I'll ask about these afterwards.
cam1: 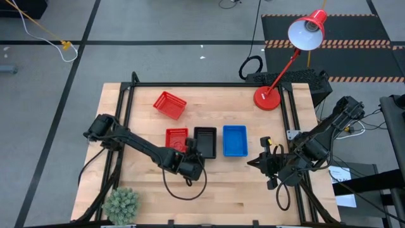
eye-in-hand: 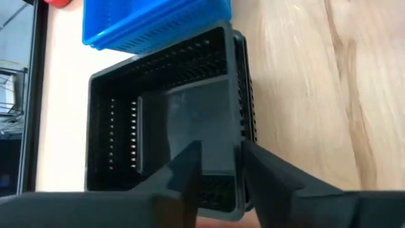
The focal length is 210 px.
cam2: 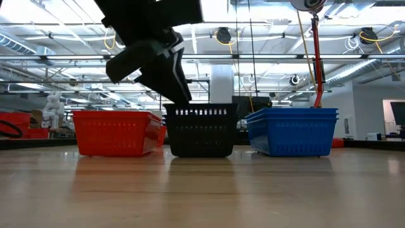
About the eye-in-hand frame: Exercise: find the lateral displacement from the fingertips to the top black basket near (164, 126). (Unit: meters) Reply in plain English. Probably 0.054 metres left.
